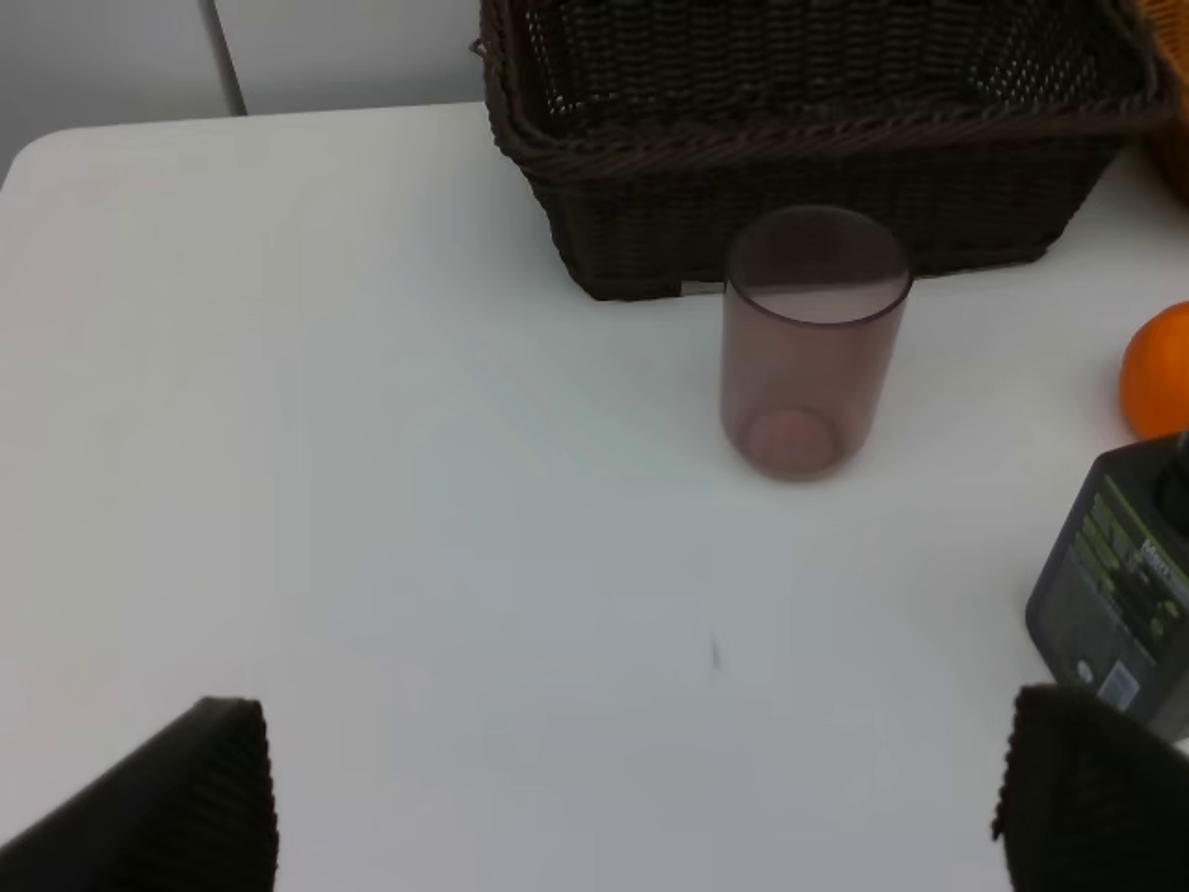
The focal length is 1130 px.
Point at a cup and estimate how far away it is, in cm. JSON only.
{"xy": [812, 344], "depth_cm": 40.8}
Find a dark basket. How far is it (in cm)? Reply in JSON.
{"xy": [614, 205], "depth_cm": 49.7}
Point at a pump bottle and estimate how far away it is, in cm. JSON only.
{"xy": [1124, 604], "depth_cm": 36.2}
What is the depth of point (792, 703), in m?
0.414
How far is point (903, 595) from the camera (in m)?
0.443
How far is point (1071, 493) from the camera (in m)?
0.474
